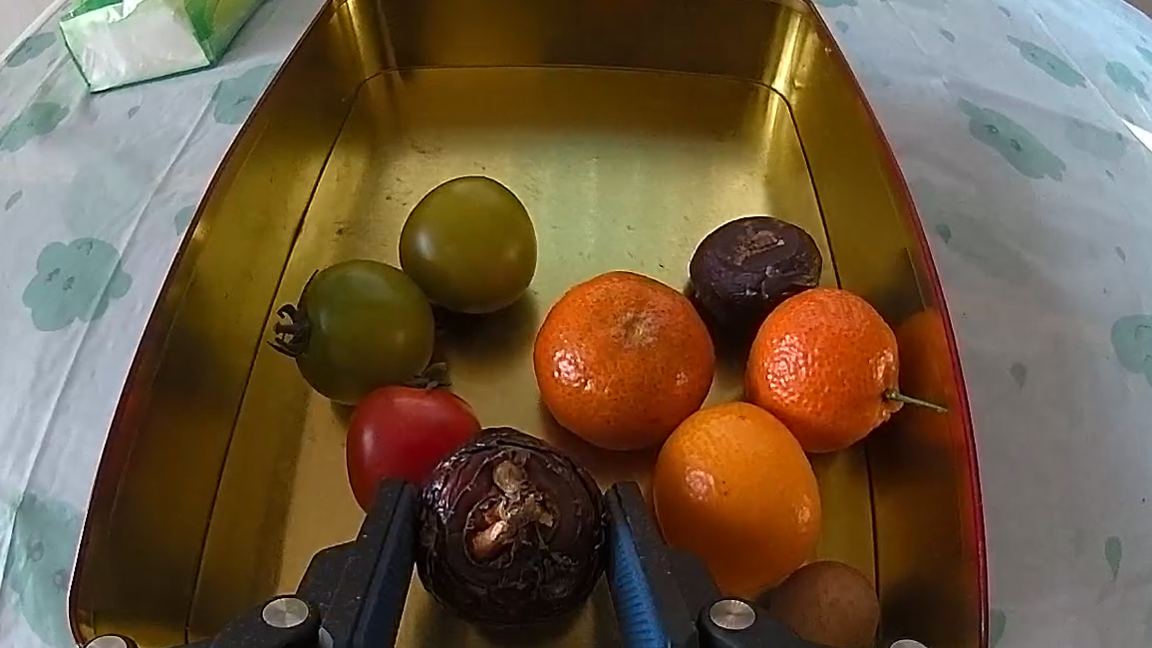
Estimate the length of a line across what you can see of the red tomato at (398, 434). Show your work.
Real size: about 3.0 cm
Edges: (350, 479), (447, 391)
Apparent size = sqrt((447 - 350)^2 + (479 - 391)^2) = 131 px
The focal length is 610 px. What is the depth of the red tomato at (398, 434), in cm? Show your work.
Distance = focal length * real size / apparent size = 610 * 3.0 / 131 = 14.0 cm
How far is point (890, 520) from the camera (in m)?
0.127
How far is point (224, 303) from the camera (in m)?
0.154
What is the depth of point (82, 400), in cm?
17.1
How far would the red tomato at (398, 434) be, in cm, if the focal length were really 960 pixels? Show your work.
Distance = focal length * real size / apparent size = 960 * 3.0 / 131 = 22.0 cm
